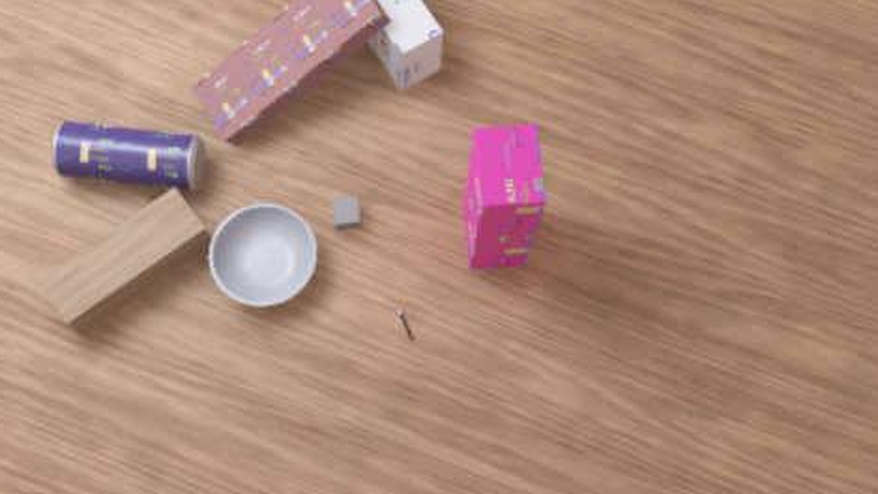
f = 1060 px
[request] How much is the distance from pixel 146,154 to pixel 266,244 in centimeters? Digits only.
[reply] 13.7
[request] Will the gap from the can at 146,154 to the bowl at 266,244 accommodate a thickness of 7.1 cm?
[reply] Nope.
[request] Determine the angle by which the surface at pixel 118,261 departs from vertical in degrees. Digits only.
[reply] 90
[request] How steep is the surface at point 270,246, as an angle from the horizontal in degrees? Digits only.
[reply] 2
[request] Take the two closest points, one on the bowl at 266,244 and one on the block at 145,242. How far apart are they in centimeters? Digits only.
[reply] 0.6
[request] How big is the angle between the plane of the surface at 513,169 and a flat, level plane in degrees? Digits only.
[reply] 0
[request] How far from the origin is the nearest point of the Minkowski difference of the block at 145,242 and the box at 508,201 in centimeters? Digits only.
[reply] 23.8
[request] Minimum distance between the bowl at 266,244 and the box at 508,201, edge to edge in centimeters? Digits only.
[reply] 14.0
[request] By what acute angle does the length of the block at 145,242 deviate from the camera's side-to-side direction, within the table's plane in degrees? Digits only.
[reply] 38
